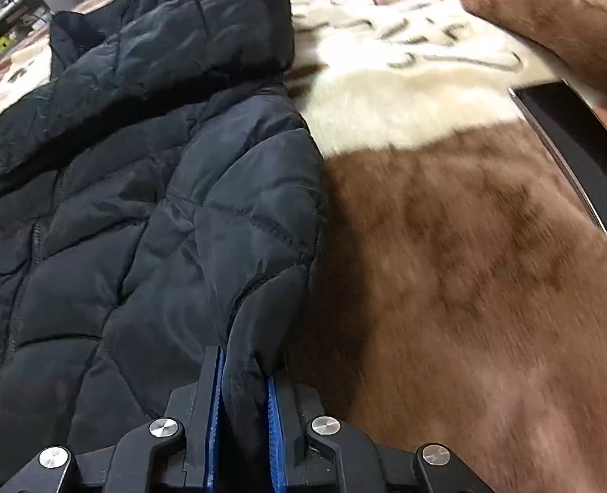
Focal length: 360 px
please estimate depth for the spot at pixel (379, 439)
Roughly is fine. Tell me briefly. Along the camera's viewing axis, the spot at pixel (379, 439) is 155 millimeters out.
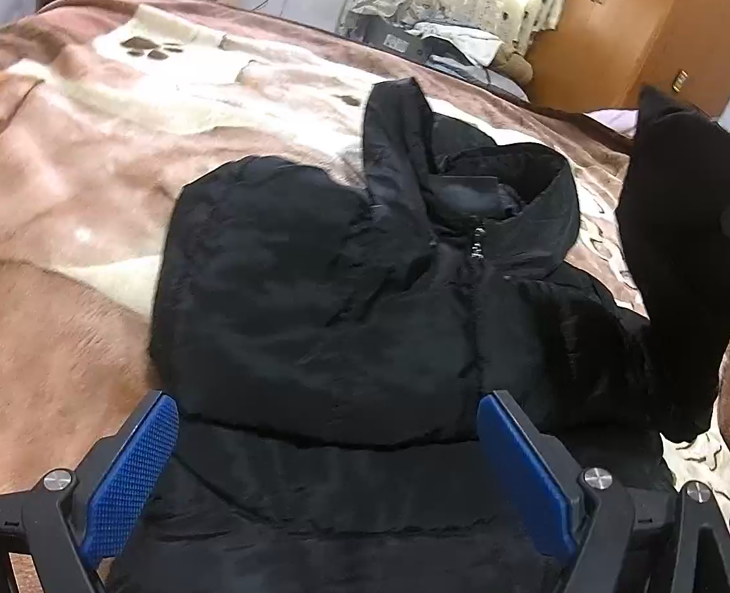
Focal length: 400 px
please estimate depth for the black padded jacket located at (335, 321)
Roughly is fine. Tell me briefly. Along the camera's viewing axis, the black padded jacket located at (335, 321) is 229 millimeters out.
